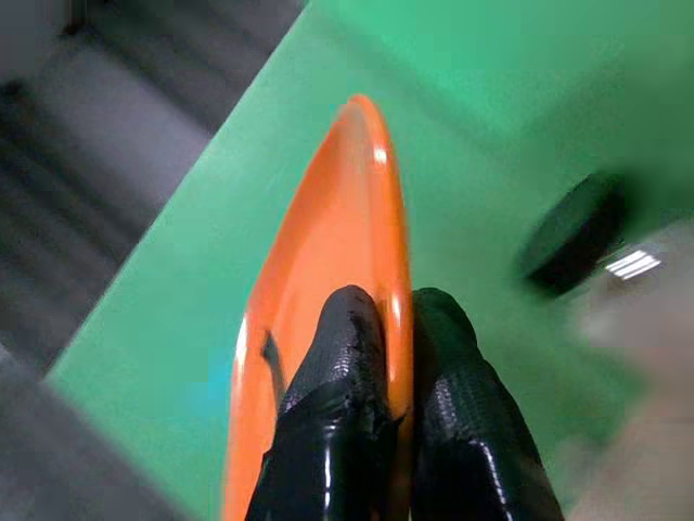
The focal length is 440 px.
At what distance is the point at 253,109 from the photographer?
0.46m

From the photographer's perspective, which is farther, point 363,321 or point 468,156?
point 468,156

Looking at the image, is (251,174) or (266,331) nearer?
(266,331)

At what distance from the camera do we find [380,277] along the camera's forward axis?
0.261ft

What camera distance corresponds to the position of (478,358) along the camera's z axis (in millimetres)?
68

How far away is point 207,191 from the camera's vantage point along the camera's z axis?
46.7 centimetres

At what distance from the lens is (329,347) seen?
0.07m

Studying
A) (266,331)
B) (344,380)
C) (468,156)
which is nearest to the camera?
(344,380)

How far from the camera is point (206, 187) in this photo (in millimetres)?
467

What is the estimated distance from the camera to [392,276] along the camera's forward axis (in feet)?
0.25

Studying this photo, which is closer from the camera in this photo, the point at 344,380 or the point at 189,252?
the point at 344,380

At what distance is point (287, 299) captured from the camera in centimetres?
23.3

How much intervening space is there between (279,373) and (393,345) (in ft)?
0.57

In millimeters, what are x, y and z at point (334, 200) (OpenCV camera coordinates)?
(-5, -23, 184)

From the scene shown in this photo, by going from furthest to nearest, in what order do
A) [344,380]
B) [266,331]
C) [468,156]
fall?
1. [468,156]
2. [266,331]
3. [344,380]

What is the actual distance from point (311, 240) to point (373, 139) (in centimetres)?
11.6

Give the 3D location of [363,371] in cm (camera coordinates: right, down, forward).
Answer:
(0.2, 1.7, 6.4)

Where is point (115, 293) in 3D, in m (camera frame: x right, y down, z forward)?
(-0.254, 0.042, 0.481)

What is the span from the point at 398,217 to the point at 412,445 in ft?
0.13

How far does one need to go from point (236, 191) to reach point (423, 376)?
0.42 m

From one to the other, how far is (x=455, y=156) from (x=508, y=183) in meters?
0.05

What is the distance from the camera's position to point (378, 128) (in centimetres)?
10.0

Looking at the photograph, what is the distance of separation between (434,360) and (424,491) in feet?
0.06
